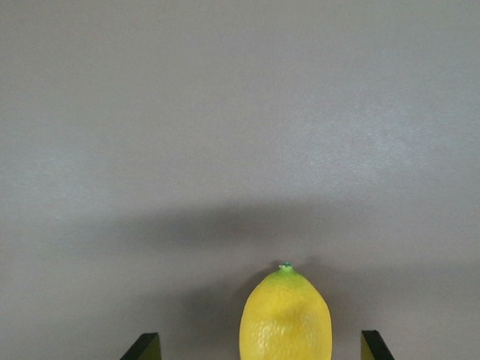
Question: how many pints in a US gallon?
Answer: There are 8 pints in a US gallon.

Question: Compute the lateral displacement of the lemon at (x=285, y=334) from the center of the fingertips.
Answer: right 1.2 cm

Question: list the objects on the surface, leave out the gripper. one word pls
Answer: Lemon

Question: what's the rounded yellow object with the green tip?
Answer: It looks like a lemon, possibly a fake one.

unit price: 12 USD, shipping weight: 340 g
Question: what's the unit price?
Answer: The unit price is 12 USD.

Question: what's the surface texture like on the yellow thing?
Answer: slightly dimpled and shiny

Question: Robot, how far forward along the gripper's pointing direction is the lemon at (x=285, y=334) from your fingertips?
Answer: about 3.5 cm

